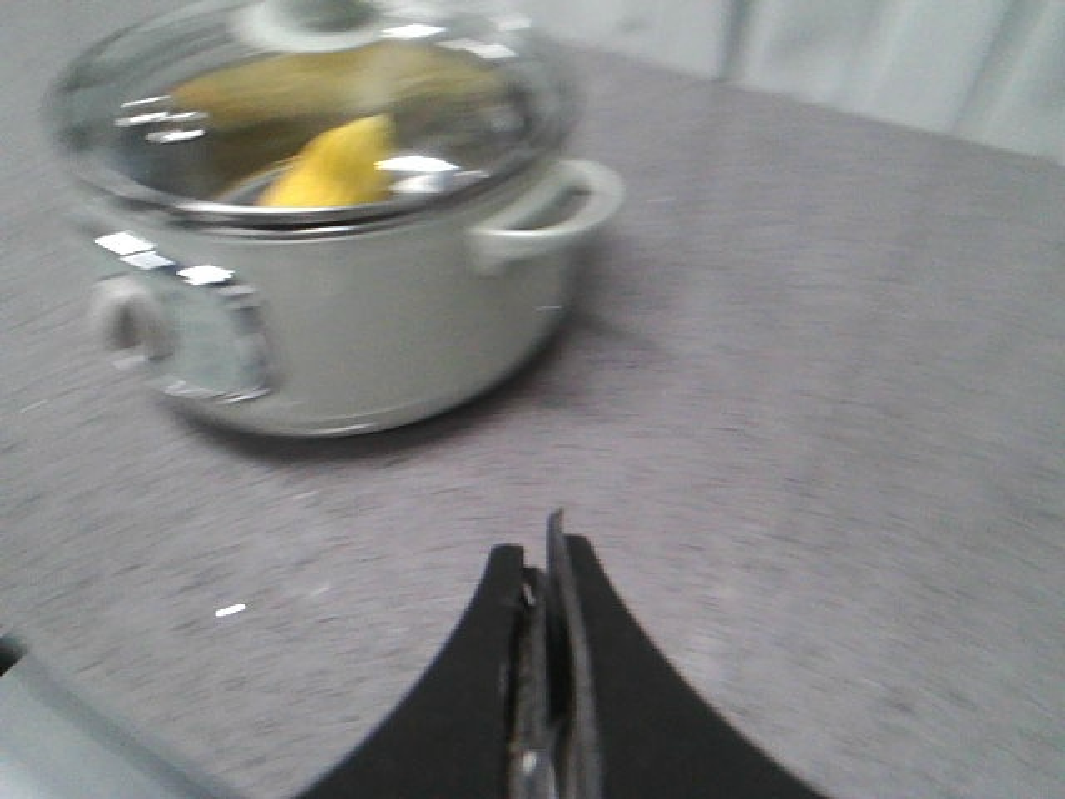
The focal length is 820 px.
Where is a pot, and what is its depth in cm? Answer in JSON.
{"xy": [335, 208], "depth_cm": 31.6}
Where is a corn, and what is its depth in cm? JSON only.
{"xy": [335, 173], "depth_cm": 43.6}
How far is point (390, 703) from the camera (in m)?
0.324
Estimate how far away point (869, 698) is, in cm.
32.7
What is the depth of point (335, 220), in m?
0.319
